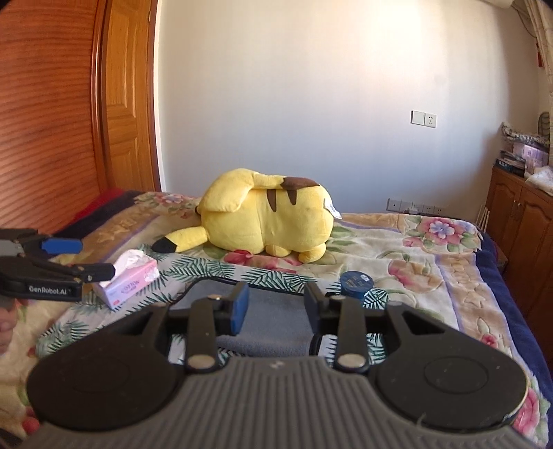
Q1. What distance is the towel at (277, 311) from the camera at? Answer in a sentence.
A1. The camera is 19.1 in from the towel at (277, 311).

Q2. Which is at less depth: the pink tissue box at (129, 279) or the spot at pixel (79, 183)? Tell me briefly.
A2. The pink tissue box at (129, 279), I think.

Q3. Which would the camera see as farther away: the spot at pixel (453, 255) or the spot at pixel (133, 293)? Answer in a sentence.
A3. The more distant is the spot at pixel (453, 255).

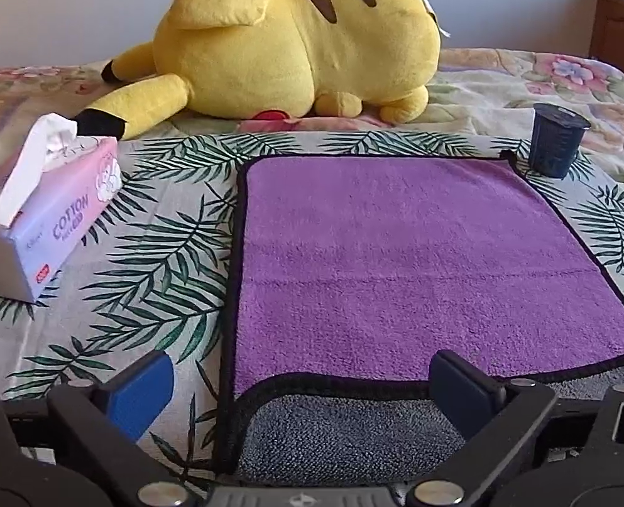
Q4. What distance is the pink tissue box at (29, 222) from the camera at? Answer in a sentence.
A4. The camera is 10.2 in from the pink tissue box at (29, 222).

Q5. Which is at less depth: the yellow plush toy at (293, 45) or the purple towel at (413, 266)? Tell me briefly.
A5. The purple towel, I think.

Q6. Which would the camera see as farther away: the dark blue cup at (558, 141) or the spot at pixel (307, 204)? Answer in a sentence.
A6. The more distant is the dark blue cup at (558, 141).

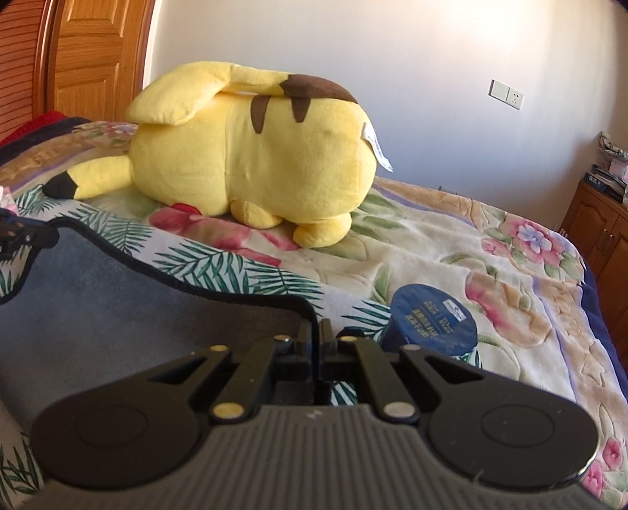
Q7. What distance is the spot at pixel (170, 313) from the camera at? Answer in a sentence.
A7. The camera is 7.3 in from the spot at pixel (170, 313).

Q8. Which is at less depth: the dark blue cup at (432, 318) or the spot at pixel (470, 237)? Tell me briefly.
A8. The dark blue cup at (432, 318), I think.

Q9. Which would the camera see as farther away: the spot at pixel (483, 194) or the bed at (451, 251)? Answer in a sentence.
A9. The more distant is the spot at pixel (483, 194).

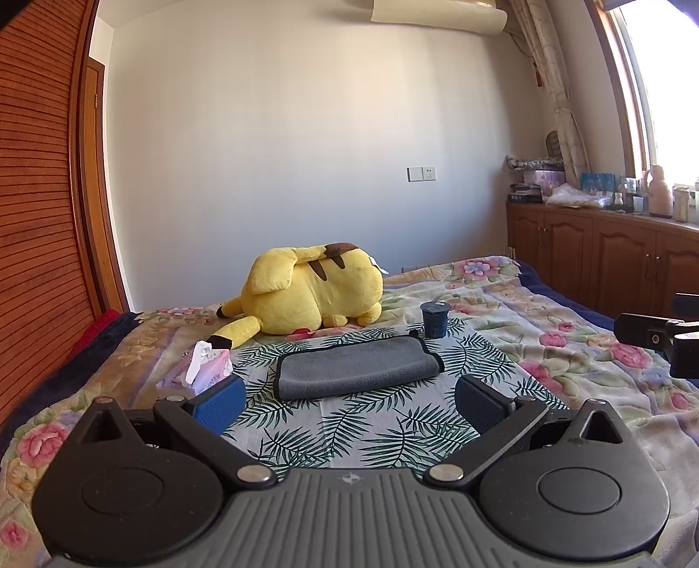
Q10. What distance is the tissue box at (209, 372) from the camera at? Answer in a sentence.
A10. The camera is 21.0 in from the tissue box at (209, 372).

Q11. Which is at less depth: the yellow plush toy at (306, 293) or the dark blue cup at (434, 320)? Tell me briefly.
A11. The dark blue cup, I think.

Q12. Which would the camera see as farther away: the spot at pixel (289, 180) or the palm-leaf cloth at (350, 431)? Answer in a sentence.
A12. The more distant is the spot at pixel (289, 180).

